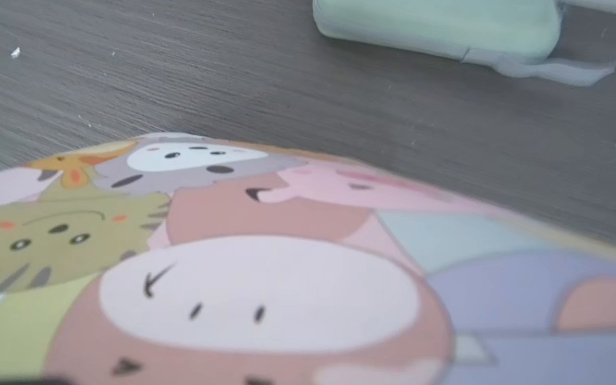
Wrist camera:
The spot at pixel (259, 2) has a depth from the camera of 32.7 centimeters.
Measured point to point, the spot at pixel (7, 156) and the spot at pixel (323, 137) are 30.4 centimeters apart.
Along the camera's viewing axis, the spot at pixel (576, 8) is 33.5 centimeters out.
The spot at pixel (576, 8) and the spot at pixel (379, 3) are 16.4 centimeters apart.
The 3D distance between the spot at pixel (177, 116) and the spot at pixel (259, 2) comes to 12.8 centimeters.
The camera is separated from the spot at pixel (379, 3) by 28.5 centimeters.
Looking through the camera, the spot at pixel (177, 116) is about 30.2 centimeters away.
